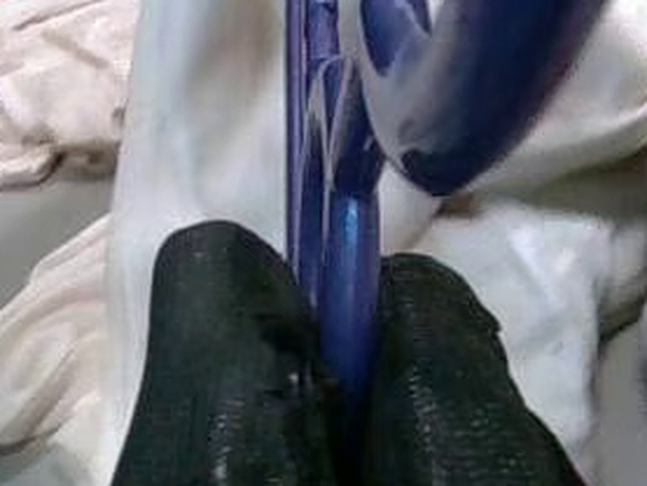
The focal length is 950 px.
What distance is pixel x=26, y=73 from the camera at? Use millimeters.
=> 608 millimeters
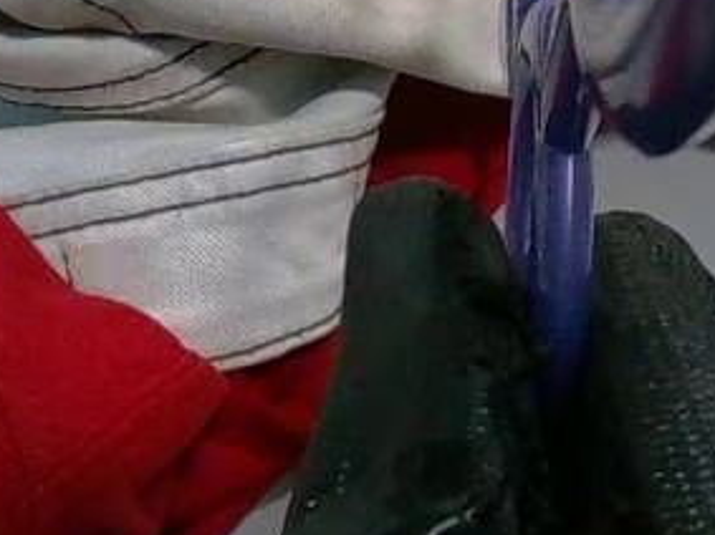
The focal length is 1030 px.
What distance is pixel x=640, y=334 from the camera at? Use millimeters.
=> 71 millimeters
